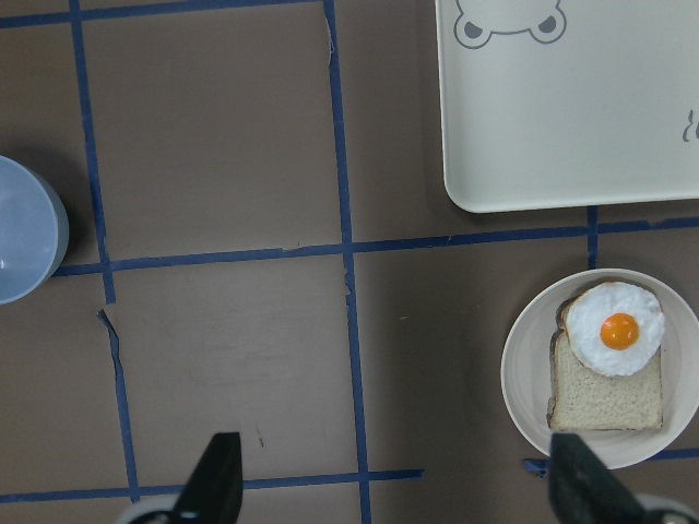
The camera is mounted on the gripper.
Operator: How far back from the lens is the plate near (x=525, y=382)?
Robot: 510 millimetres
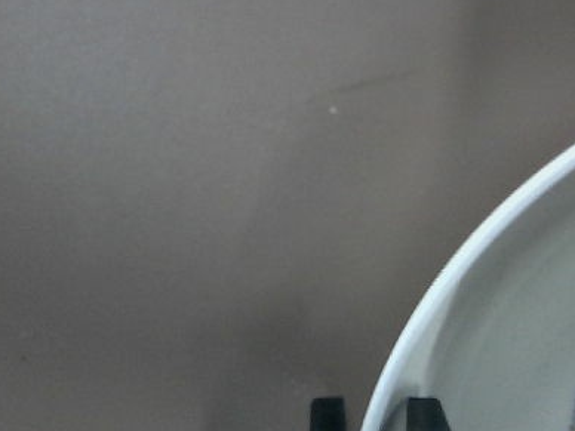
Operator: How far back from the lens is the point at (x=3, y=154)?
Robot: 147 millimetres
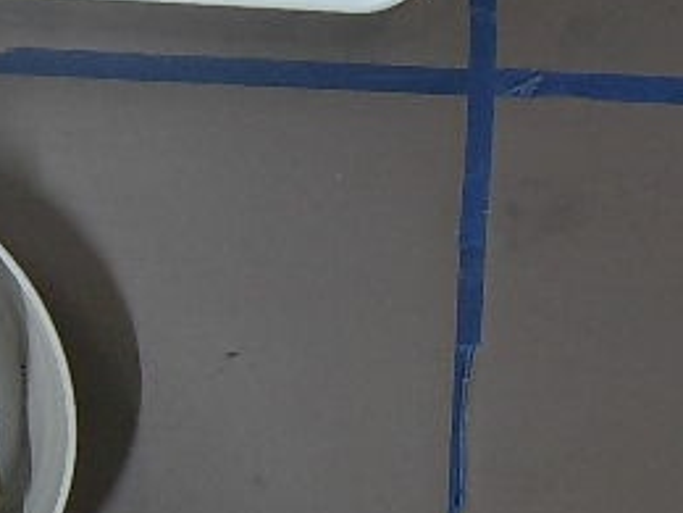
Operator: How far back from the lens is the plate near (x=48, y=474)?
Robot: 492 millimetres
